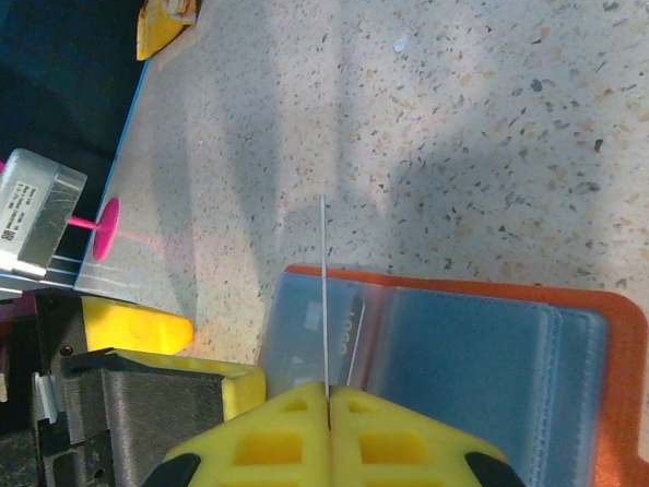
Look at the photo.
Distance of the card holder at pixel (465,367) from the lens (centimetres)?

11.1cm

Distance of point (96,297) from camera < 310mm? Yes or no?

yes

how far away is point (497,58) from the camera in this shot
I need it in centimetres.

14.5cm

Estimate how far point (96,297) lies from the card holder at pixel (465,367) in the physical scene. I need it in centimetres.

20.4cm

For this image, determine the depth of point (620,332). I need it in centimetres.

9.3cm

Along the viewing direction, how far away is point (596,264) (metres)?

0.106m

